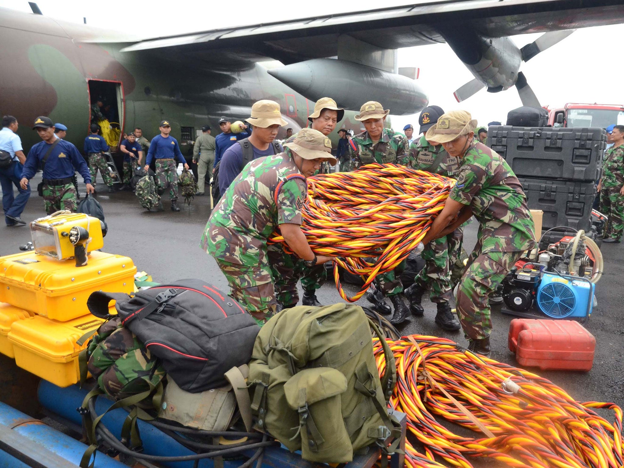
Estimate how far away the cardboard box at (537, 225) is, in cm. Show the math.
Edge pixels: (533, 209), (539, 241)
Actual size ≈ 40.5 cm
Apparent size = sqrt((539 - 533)^2 + (241 - 209)^2) = 33 px
Focal length ≈ 430 px
Depth = focal length * actual size / apparent size = 430 * 40.5 / 33 = 527.7 cm
